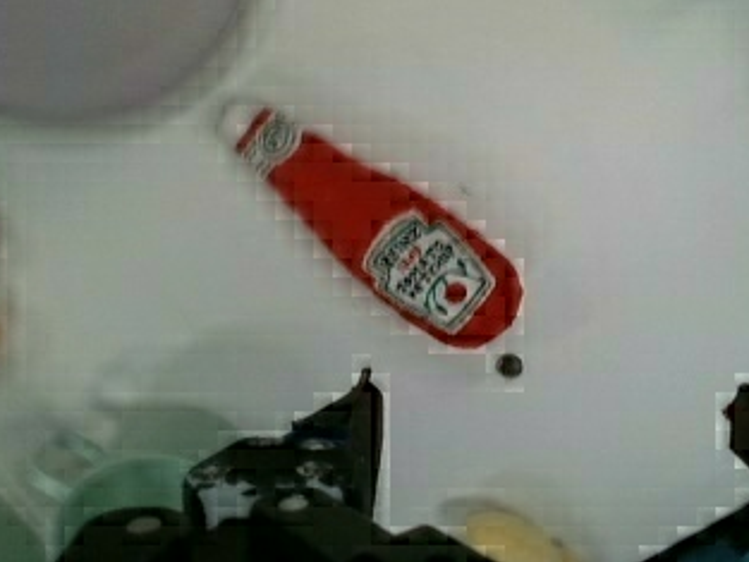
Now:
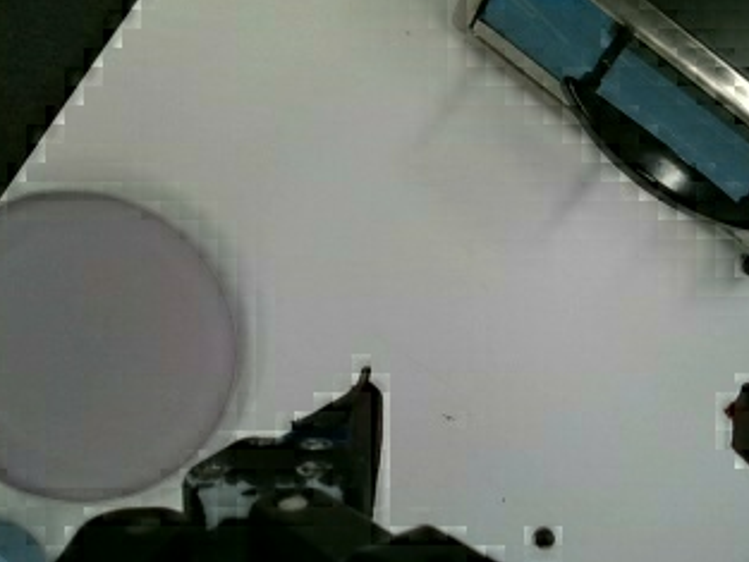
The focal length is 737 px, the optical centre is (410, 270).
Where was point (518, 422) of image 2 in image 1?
out of view
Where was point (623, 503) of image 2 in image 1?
out of view
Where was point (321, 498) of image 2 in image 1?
on the gripper
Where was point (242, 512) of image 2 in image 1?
on the gripper
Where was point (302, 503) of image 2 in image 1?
on the gripper
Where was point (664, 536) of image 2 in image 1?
out of view
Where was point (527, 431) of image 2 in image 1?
out of view
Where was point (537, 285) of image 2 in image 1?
out of view
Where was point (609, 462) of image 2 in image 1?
out of view
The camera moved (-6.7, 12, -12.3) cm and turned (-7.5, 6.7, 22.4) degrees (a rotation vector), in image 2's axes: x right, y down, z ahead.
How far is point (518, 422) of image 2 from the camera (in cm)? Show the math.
In image 1: out of view, so can't triangulate
Depth ≈ 54.1 cm
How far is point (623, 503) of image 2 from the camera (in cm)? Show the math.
In image 1: out of view, so can't triangulate
Depth ≈ 54.1 cm
